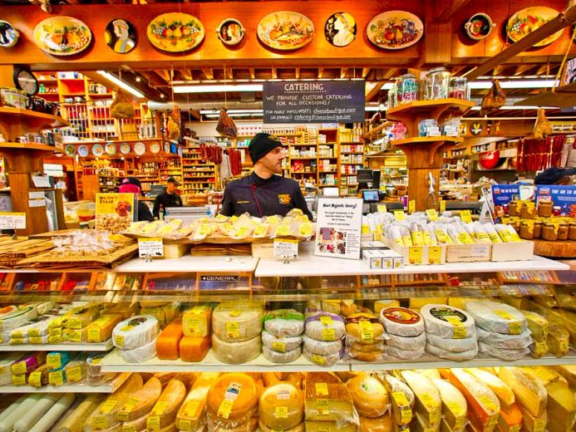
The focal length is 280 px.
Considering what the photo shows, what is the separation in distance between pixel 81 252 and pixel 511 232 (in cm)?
226

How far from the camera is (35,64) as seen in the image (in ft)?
10.8

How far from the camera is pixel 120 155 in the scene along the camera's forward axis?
8.46 m

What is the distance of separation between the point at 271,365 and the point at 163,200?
5511 mm

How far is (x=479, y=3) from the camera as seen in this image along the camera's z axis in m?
3.15

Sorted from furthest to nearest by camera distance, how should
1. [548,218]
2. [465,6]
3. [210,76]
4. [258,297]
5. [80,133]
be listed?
[80,133] > [210,76] > [465,6] > [548,218] > [258,297]

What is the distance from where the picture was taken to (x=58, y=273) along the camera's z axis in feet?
4.90

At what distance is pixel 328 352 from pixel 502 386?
952mm

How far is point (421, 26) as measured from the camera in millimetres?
3110

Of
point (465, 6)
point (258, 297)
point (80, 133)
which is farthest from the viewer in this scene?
point (80, 133)

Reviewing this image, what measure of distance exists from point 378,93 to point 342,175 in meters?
2.85

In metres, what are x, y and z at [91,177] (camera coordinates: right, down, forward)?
(-6.08, -1.20, 8.81)

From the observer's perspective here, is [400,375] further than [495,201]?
No

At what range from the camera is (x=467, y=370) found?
1.59 meters

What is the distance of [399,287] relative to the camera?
146 cm

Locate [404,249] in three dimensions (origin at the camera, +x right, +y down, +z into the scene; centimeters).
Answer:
(59, 17, 146)

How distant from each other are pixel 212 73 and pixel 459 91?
382 cm

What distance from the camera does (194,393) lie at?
1522 millimetres

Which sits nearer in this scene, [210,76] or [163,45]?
[163,45]

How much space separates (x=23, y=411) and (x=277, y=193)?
6.99 ft

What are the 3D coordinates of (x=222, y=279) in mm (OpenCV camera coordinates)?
(-336, 325, 1454)

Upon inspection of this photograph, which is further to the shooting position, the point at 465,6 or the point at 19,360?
the point at 465,6

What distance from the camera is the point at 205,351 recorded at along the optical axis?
1449 mm
